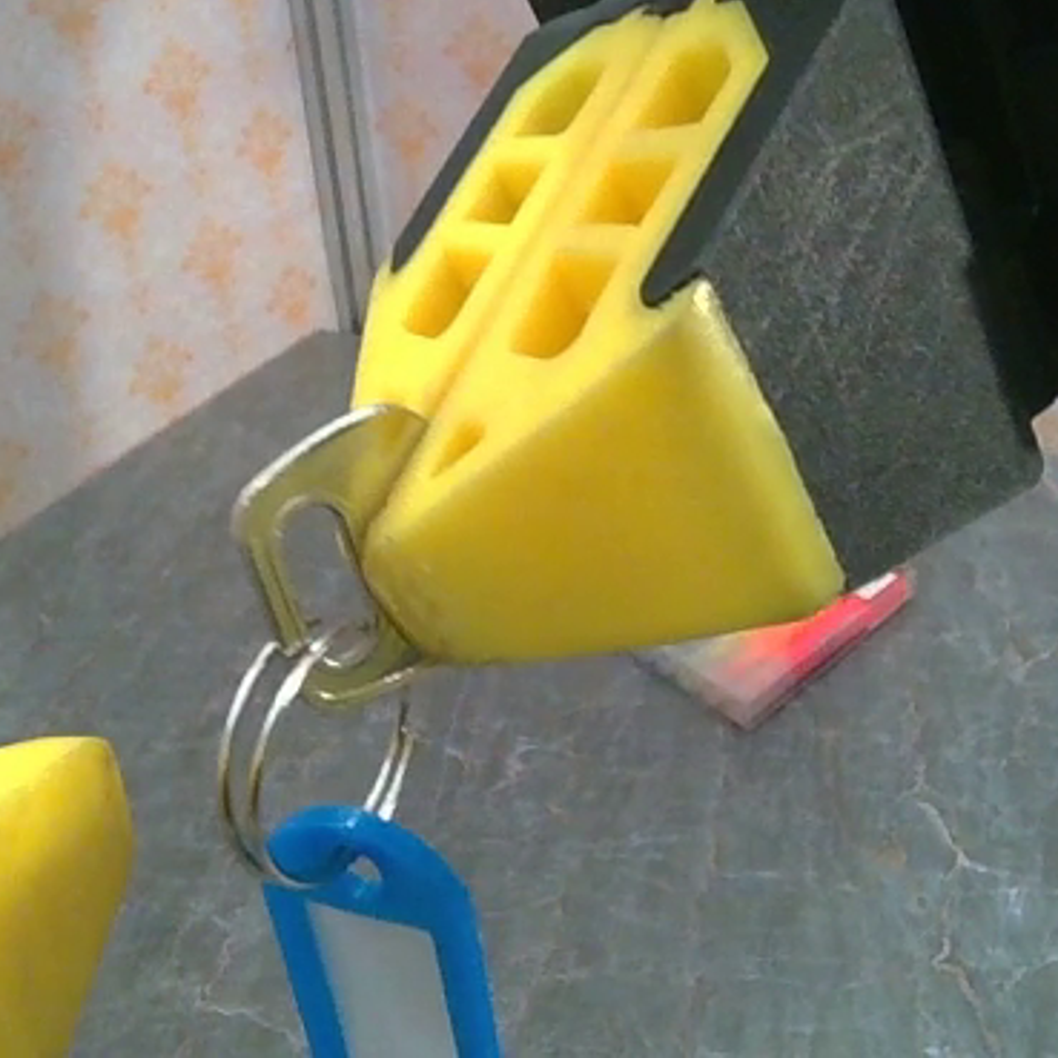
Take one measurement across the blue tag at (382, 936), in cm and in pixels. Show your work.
Actual size ~ 1.8 cm
Endpoints: (284, 955), (473, 920)
Size in pixels = sqrt((473 - 284)**2 + (955 - 920)**2) = 192 px
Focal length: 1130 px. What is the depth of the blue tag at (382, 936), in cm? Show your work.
Distance = focal length * actual size / size in pixels = 1130 * 1.8 / 192 = 10.6 cm
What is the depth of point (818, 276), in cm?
9.6
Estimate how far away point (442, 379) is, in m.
0.103
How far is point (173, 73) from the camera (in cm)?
75.1
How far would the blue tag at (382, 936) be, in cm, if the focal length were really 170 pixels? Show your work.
Distance = focal length * actual size / size in pixels = 170 * 1.8 / 192 = 1.6 cm
